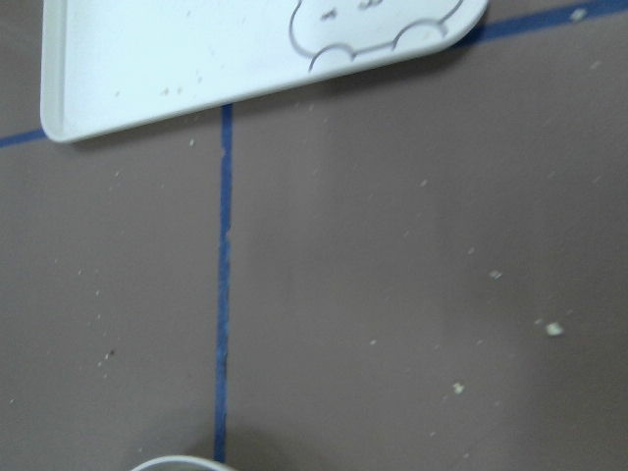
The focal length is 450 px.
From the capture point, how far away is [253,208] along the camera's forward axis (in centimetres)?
31.3

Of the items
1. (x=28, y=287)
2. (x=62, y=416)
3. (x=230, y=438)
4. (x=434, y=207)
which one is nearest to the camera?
(x=434, y=207)

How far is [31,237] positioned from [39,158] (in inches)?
2.93

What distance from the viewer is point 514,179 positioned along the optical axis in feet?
0.793

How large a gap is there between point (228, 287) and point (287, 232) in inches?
2.39

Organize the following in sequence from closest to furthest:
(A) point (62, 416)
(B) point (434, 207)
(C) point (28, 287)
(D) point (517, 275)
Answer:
1. (D) point (517, 275)
2. (B) point (434, 207)
3. (A) point (62, 416)
4. (C) point (28, 287)

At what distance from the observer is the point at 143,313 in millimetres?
352

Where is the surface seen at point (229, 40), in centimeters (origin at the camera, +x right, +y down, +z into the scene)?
(-6.3, -14.1, 33.0)

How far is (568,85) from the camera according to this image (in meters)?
0.232

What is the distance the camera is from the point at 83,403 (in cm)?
37.5

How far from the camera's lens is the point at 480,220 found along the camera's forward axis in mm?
248

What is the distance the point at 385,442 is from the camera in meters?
0.263

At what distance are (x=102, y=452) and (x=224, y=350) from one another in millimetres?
149

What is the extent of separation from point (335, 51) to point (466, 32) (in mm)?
80

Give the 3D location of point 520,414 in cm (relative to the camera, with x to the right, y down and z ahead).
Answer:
(10.6, 9.3, 23.3)

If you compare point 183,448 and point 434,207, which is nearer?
point 434,207

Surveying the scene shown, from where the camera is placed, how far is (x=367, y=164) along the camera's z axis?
10.98 inches

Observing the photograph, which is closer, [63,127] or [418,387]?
[418,387]

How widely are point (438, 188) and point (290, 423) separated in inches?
6.81

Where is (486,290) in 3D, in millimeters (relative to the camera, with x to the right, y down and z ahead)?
(92, 31, 244)

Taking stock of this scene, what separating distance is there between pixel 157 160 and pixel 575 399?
31.7 cm

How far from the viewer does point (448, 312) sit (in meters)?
0.252

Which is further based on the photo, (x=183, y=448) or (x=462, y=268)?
(x=183, y=448)
